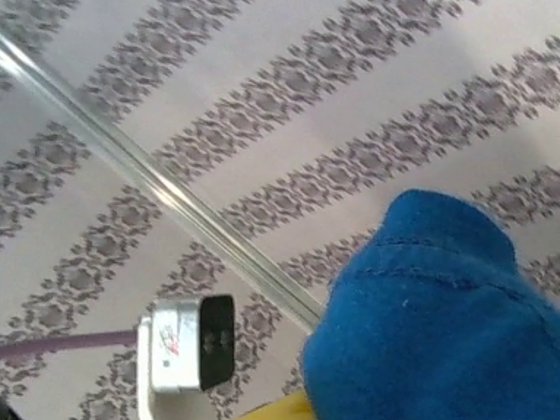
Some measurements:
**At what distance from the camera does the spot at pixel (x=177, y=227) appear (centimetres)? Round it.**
92 centimeters

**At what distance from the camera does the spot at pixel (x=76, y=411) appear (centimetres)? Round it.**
77 centimeters

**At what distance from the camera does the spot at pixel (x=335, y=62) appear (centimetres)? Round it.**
62 centimeters

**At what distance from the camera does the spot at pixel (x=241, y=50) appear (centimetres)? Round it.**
67 centimeters

